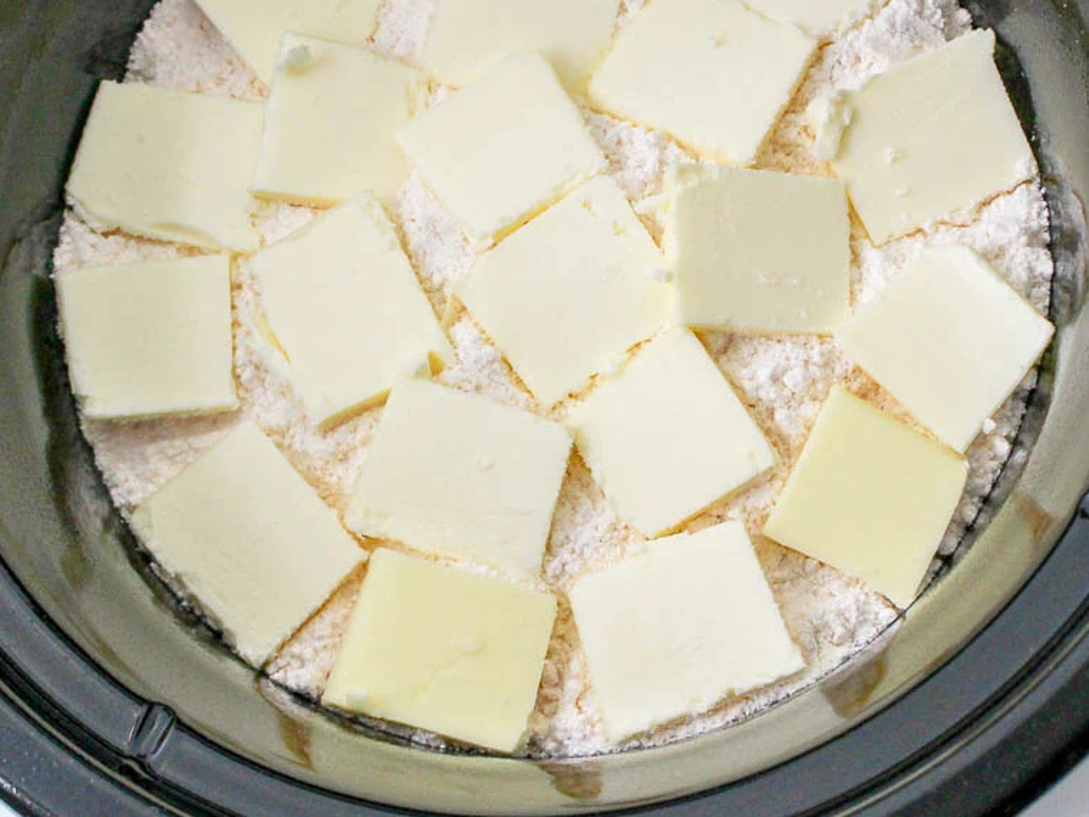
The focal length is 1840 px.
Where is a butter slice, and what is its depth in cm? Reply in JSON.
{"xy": [247, 540], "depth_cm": 33.4}
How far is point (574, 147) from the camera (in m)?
0.35
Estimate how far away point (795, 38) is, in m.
0.35
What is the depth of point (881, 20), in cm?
35.8
